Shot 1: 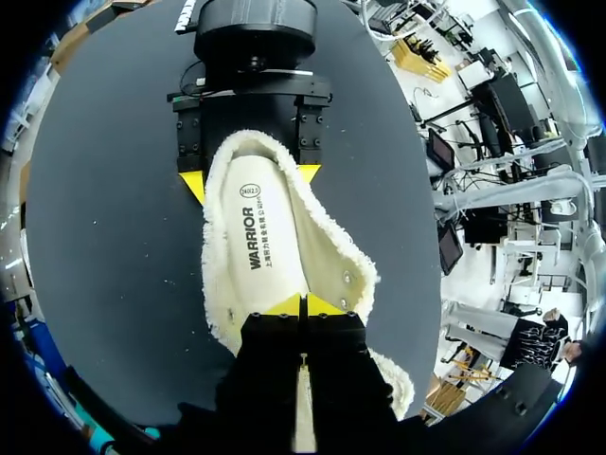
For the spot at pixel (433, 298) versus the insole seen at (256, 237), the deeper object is the spot at pixel (433, 298).
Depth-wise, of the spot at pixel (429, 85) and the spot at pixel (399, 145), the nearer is the spot at pixel (399, 145).
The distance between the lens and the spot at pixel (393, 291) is 233 millimeters.
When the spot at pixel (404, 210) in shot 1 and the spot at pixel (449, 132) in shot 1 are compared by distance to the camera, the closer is the spot at pixel (404, 210) in shot 1.
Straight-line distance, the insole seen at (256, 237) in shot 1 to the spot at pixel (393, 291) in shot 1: 189 millimeters.
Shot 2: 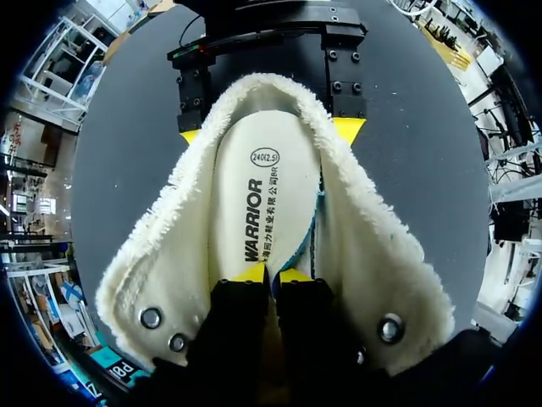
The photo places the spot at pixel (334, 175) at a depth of 80 millimeters.
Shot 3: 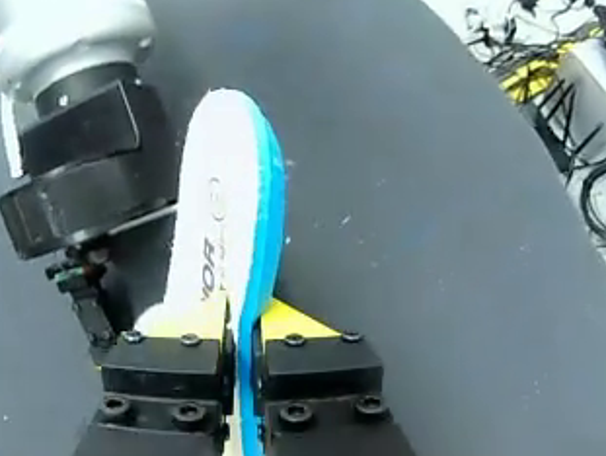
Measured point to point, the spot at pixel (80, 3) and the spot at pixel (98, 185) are 92 millimeters apart.
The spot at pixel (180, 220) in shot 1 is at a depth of 159 millimeters.
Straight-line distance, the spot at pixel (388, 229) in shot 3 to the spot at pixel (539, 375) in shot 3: 143 millimeters.
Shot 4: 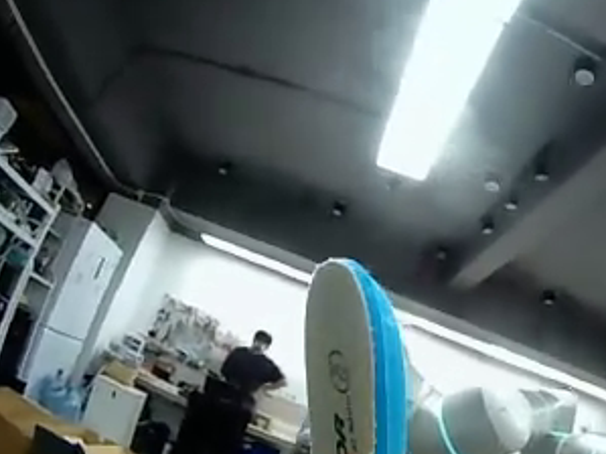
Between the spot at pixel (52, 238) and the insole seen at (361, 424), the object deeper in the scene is the spot at pixel (52, 238).
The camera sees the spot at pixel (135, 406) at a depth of 3469 millimeters.
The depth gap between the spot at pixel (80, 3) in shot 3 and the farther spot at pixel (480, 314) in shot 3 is 89 millimeters.
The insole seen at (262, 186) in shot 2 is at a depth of 104 millimeters.
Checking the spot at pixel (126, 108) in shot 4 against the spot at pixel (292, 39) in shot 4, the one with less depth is the spot at pixel (292, 39) in shot 4.
